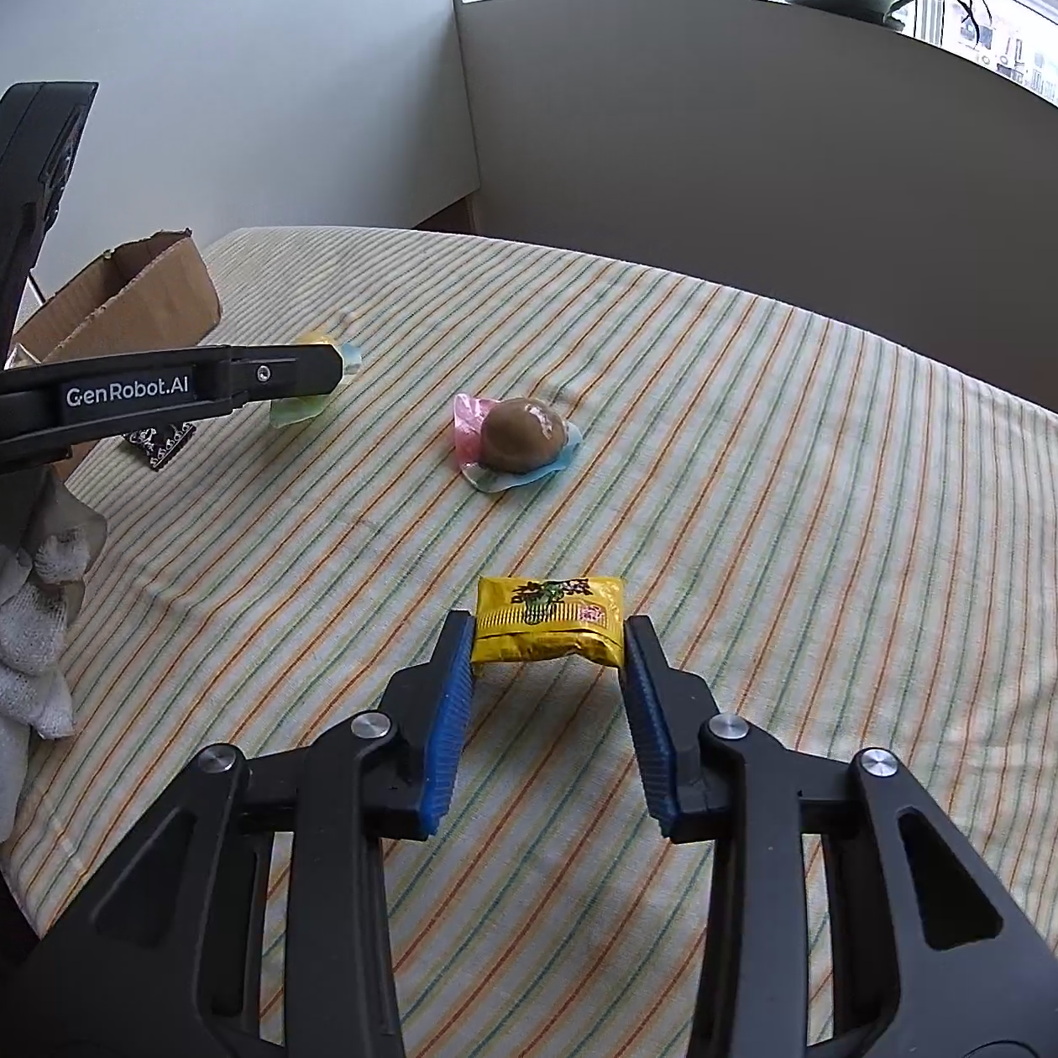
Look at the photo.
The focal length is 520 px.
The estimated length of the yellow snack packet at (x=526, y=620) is 3 centimeters.
